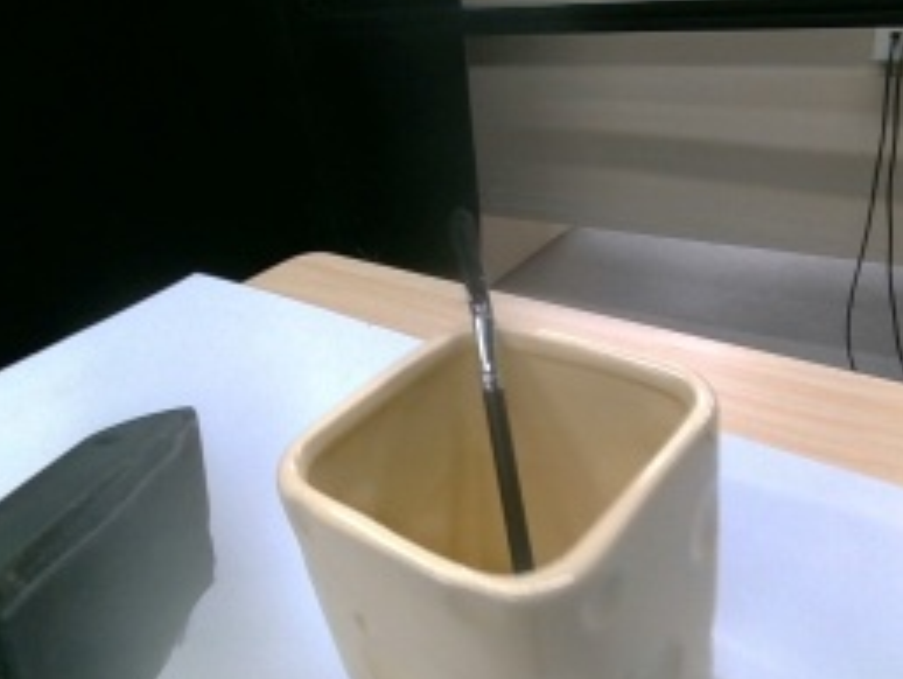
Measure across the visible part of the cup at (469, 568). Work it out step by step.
Real size ~ 9.5 cm
Endpoints: (309, 568), (715, 568)
Apparent size = 715 - 309 = 406 px
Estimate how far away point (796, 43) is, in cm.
122.3
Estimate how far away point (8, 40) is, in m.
0.903
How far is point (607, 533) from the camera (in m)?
0.138
